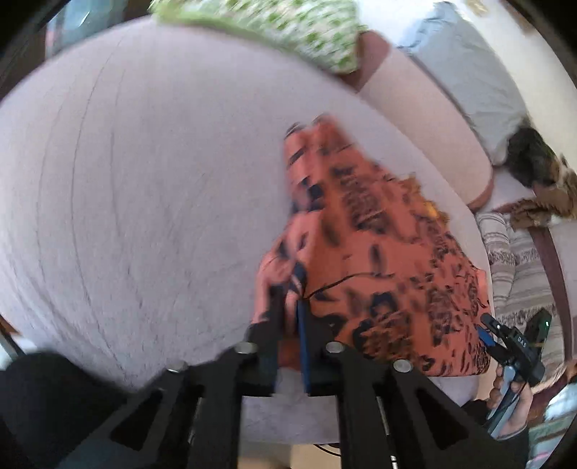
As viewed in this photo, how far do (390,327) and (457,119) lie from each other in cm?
80.4

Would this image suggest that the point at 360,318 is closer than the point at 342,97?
Yes

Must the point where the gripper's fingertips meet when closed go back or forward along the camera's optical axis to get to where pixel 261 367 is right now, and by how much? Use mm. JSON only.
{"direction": "back", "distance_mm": 58}

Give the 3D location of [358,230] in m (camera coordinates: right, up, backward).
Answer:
(0.060, 0.014, -0.186)

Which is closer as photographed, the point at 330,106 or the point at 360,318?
the point at 360,318

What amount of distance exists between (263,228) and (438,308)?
0.701 ft

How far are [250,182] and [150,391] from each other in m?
0.16

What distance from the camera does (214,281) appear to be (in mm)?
136

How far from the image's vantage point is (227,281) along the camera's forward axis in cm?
13.9

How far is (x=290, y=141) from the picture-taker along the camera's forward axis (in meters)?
0.21

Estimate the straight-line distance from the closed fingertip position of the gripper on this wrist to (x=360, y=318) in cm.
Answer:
5.8

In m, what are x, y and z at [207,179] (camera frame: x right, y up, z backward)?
(-0.063, 0.052, -0.159)

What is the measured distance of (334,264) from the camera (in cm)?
15.8

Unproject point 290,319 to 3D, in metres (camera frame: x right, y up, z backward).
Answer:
(0.001, -0.040, -0.117)

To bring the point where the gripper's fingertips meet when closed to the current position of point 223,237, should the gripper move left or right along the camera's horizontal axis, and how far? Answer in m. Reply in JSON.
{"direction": "left", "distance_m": 0.045}

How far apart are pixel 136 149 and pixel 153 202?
0.194 ft

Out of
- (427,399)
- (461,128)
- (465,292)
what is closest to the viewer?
(427,399)

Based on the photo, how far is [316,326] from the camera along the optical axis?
9.5 centimetres

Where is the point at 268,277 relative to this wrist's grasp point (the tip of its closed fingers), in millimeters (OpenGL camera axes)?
(-12, 15, -11)

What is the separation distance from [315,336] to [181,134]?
0.19 m

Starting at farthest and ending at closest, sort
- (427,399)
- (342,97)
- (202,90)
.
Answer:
(342,97), (202,90), (427,399)

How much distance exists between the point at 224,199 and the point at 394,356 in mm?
183

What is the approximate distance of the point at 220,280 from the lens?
0.14 metres

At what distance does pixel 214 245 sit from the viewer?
14.5cm

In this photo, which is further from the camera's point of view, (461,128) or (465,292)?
(461,128)

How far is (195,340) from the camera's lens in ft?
0.38

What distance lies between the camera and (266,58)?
32.4 cm
